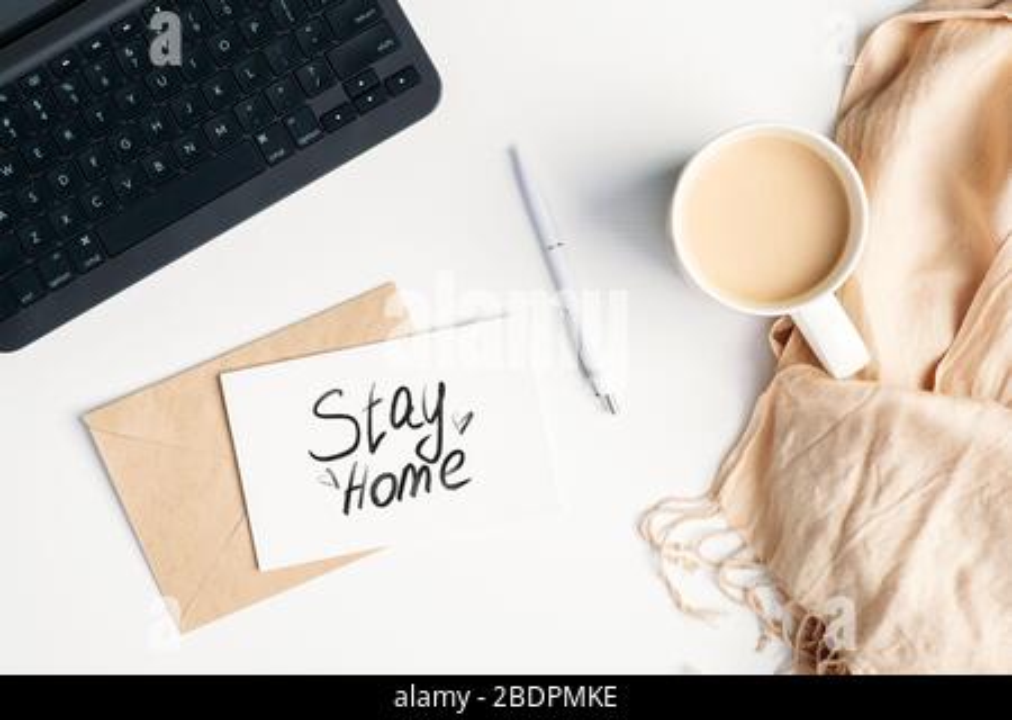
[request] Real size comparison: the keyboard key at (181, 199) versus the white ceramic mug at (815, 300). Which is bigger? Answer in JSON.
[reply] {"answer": "white ceramic mug"}
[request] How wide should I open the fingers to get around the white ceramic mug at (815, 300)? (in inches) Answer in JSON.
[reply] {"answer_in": 3.3}
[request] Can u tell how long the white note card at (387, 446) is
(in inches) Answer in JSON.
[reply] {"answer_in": 6.0}
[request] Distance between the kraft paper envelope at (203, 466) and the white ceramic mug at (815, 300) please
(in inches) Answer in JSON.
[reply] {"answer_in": 12.3}
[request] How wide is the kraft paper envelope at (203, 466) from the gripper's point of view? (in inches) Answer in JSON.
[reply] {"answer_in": 7.2}
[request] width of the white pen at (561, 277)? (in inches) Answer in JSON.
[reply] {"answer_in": 0.3}
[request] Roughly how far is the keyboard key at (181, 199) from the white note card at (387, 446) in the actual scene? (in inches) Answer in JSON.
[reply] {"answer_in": 6.3}
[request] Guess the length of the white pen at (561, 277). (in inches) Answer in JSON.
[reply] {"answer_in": 5.5}
